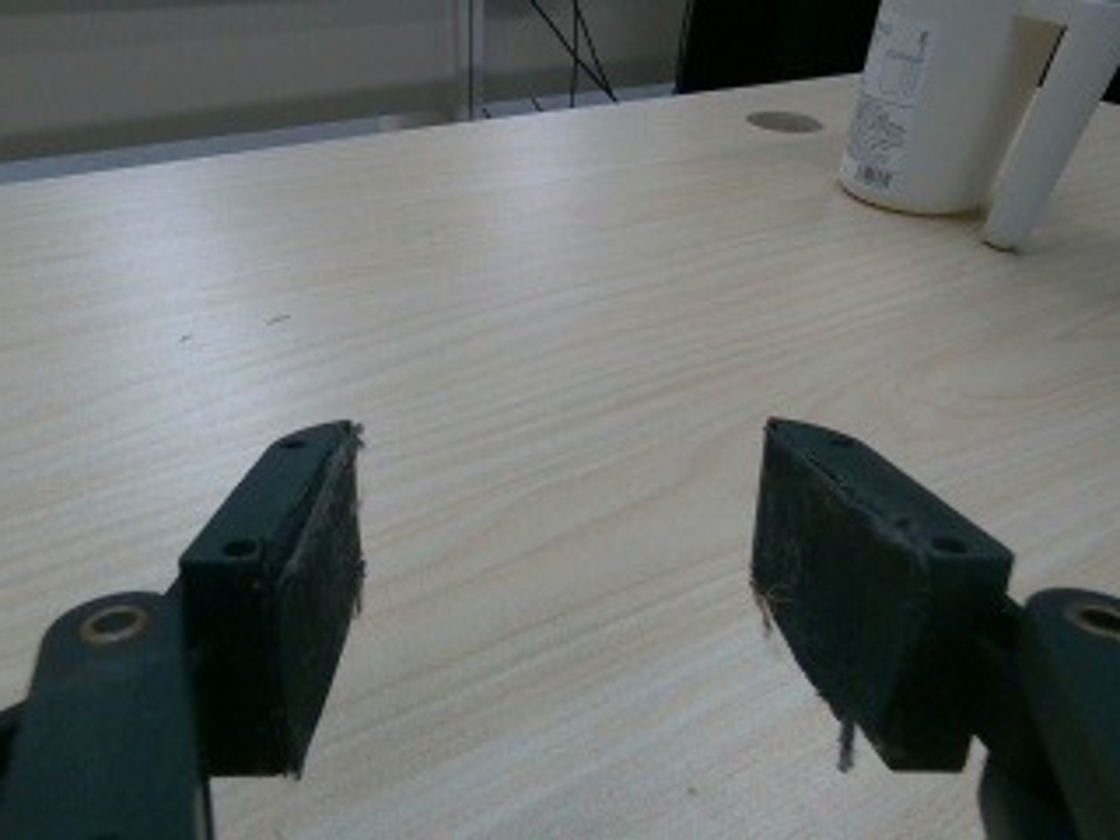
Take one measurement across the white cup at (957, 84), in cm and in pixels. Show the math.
Actual size ≈ 9.4 cm
Edges: (869, 53), (1083, 128)
Size in pixels = sqrt((1083 - 869)^2 + (128 - 53)^2) = 227 px
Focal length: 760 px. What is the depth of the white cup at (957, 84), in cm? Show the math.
Depth = focal length * actual size / size in pixels = 760 * 9.4 / 227 = 31.5 cm
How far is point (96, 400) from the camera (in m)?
0.23
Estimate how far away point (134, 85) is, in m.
1.28
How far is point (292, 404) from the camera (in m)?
0.24
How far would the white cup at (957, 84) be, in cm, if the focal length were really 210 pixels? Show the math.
Depth = focal length * actual size / size in pixels = 210 * 9.4 / 227 = 8.7 cm
